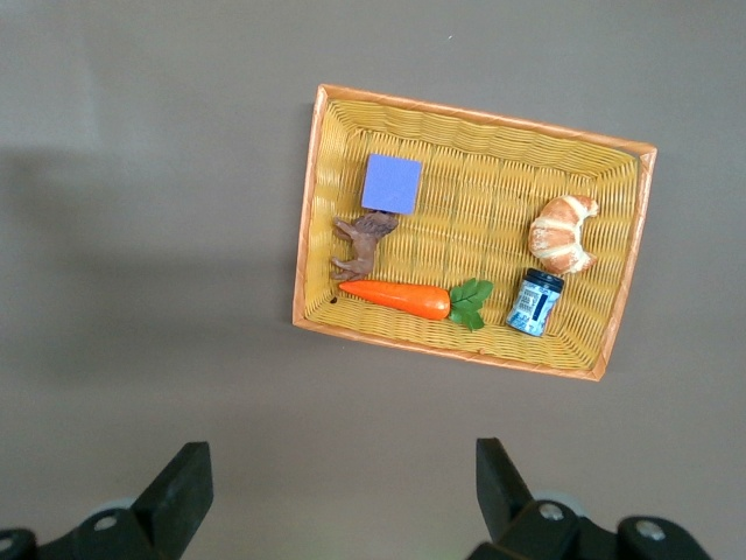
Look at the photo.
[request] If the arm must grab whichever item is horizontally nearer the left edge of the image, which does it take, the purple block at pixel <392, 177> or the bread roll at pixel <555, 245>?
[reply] The purple block.
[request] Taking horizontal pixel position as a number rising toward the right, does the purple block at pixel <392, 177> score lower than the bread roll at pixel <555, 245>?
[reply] Yes.
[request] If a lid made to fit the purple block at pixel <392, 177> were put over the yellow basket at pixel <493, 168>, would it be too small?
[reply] Yes.
